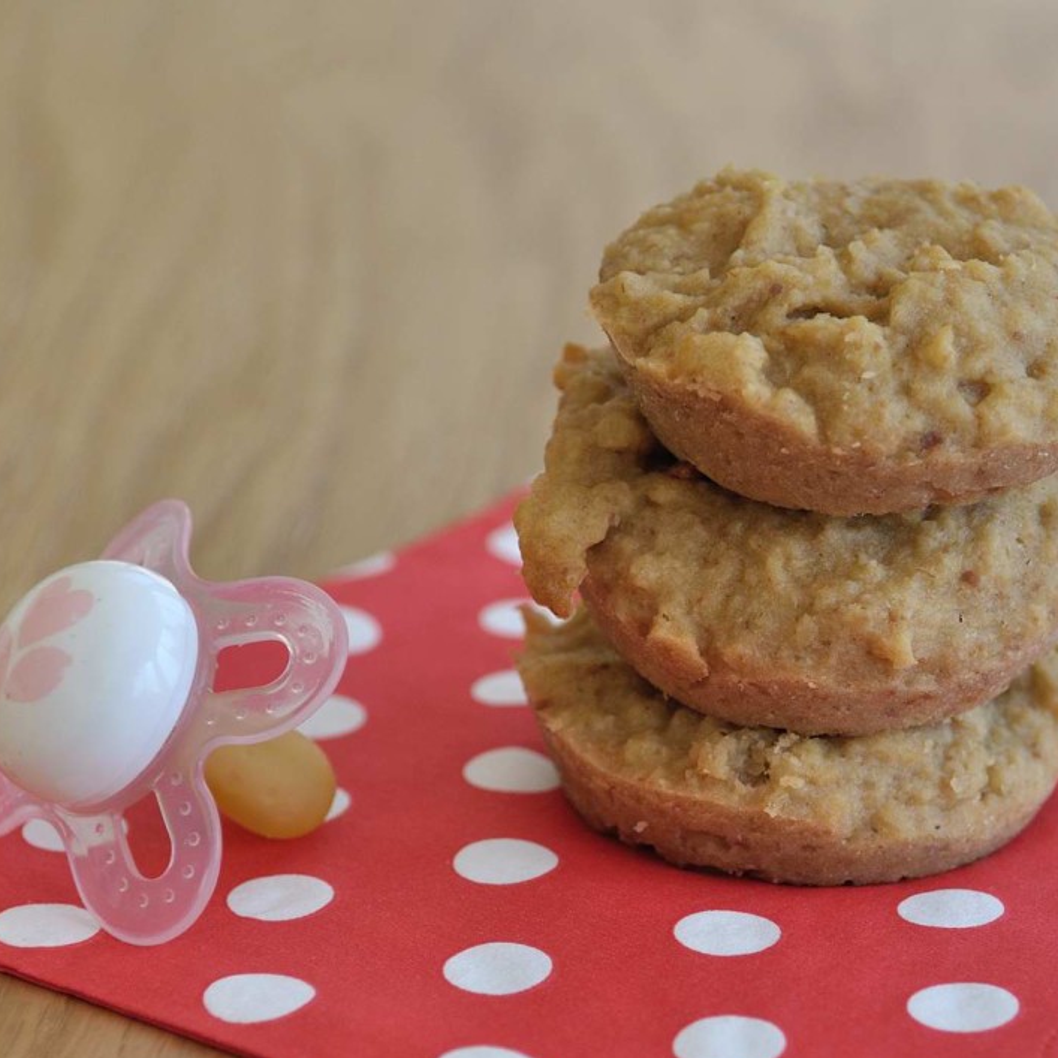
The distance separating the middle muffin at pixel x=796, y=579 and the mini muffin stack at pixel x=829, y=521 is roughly 0.7 cm.
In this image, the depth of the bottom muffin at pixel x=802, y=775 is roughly 31.6 cm.
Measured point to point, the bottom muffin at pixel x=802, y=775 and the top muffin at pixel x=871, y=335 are 4.8 cm apart.
